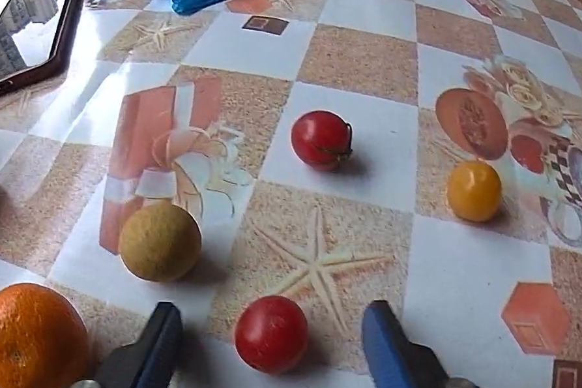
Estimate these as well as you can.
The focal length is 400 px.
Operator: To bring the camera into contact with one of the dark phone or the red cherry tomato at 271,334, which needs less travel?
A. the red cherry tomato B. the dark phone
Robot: A
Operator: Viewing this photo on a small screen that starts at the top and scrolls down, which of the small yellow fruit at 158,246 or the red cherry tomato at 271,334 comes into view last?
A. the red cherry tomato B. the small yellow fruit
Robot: A
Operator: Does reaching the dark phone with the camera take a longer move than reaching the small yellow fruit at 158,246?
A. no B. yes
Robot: B
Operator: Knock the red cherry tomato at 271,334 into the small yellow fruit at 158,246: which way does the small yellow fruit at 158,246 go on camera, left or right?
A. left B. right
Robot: A
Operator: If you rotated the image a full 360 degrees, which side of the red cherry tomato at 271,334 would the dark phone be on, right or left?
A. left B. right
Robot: A
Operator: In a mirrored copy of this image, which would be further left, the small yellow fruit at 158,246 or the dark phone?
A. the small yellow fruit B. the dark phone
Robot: A
